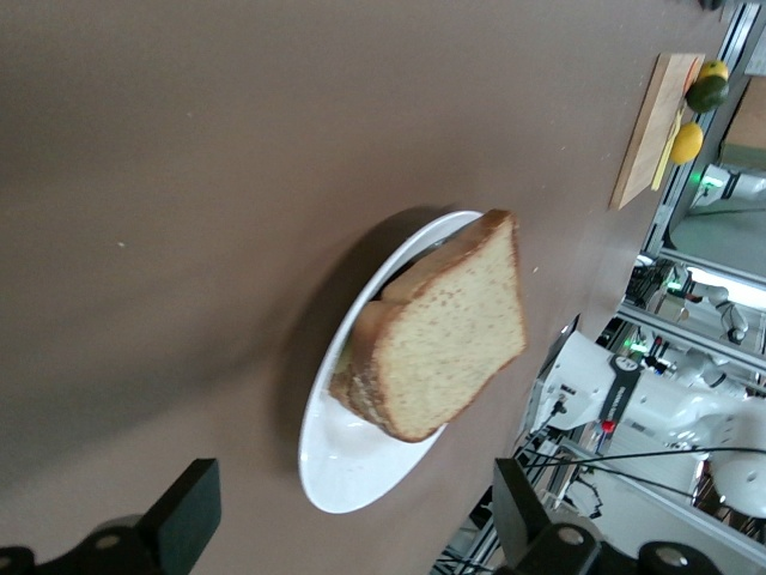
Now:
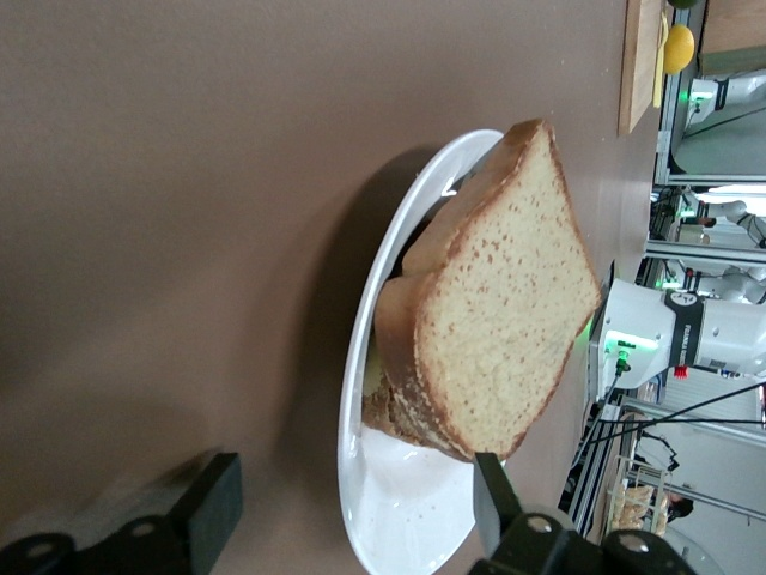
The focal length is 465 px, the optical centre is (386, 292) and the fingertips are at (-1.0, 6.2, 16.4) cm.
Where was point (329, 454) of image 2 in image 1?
[300, 407]
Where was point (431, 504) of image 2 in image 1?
[360, 465]
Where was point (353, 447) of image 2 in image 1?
[317, 407]
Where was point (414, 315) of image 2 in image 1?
[379, 330]
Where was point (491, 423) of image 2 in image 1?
[414, 414]
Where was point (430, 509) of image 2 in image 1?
[359, 468]
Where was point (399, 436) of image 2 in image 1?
[349, 408]
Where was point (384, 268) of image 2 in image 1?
[372, 291]
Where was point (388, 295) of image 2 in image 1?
[367, 311]
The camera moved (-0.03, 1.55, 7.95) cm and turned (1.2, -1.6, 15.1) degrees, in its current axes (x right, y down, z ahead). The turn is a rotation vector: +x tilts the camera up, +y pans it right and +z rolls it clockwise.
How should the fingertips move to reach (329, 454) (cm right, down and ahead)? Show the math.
In image 1: (300, 407)
Lens distortion: small
With the camera's turn undone = (300, 407) rotated by (-1.2, 1.6, -15.1) degrees = (347, 434)
Disparity in y = 434 - 454 = -20 px
Pixels from centre = 434 - 292 = 142 px
Depth = (focal length · move down - pixels from centre · move ahead) / disparity = (465 · 1.55 - 142 · 7.95) / (-20) = (720.75 - 1128.9) / (-20) = -408.15 / (-20) = 20.4 cm
Right of the camera = (x - centre x) · depth / focal length = (329 - 386) · 20.4 / 465 = -2.5 cm
Down from the camera = (y - centre y) · depth / focal length = (454 - 292) · 20.4 / 465 = 7.1 cm
From the fingertips = (right, down, depth) - fingertips = (-2.5, 7.1, 20.4) - (-1.0, 6.2, 16.4) = (-1.5, 0.9, 4.0) cm
Between the fingers? no
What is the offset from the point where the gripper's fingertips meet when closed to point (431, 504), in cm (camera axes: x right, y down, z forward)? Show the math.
In image 1: (360, 465)
Lens distortion: small
With the camera's turn undone = (360, 465) rotated by (-1.2, 1.6, -15.1) degrees = (420, 475)
Disparity in y = 475 - 504 = -29 px
Pixels from centre = 475 - 292 = 183 px
Depth = (focal length · move down - pixels from centre · move ahead) / disparity = (465 · 1.55 - 183 · 7.95) / (-29) = (720.75 - 1454.85) / (-29) = -734.1 / (-29) = 25.3 cm
Right of the camera = (x - centre x) · depth / focal length = (431 - 386) · 25.3 / 465 = 2.4 cm
Down from the camera = (y - centre y) · depth / focal length = (504 - 292) · 25.3 / 465 = 11.5 cm
From the fingertips = (right, down, depth) - fingertips = (2.4, 11.5, 25.3) - (-1.0, 6.2, 16.4) = (3.4, 5.3, 8.9) cm
Between the fingers? no
